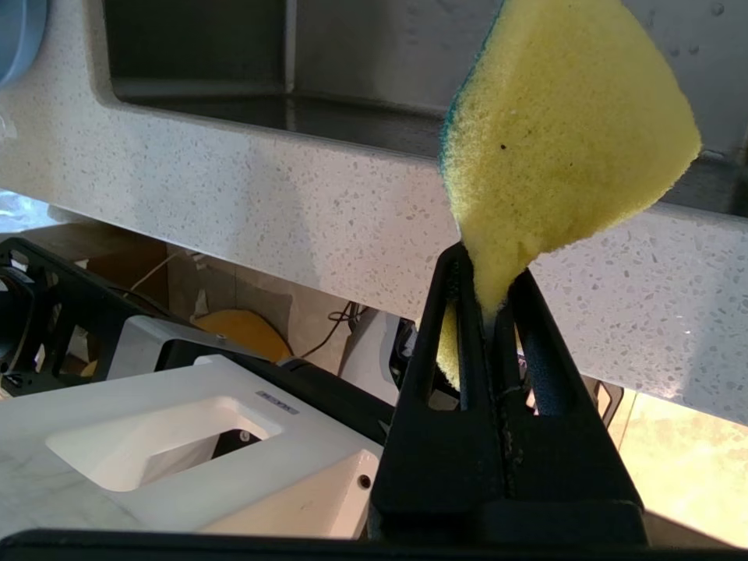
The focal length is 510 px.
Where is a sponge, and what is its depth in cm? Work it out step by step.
Pixel: (571, 139)
Opposite edges: (478, 56), (603, 228)
Span in pixels = √((603 - 478)² + (228 - 56)²) = 213 px
True span ≈ 4.3 cm
Distance = focal length · true span / span in pixels = 510 · 4.3 / 213 = 10.3 cm
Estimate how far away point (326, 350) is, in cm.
147.2
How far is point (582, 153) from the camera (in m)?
0.10
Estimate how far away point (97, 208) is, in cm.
45.1
